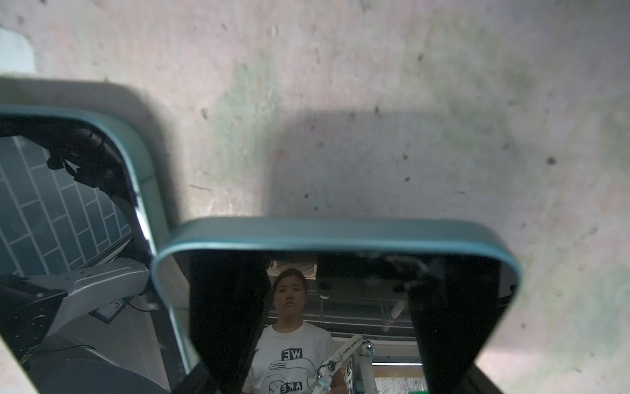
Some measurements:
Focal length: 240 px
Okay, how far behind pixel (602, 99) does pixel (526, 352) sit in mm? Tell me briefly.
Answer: 33 mm farther.
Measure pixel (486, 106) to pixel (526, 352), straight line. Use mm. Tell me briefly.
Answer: Looks like 95 mm.
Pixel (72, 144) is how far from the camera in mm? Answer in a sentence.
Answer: It's about 68 mm away.
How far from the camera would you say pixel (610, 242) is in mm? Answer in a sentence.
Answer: I'd say 72 mm.
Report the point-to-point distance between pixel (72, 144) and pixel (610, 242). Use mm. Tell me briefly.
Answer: Approximately 161 mm.
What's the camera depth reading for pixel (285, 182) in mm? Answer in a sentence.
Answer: Its depth is about 74 mm.
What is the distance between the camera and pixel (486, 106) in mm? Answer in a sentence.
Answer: Its depth is about 62 mm.
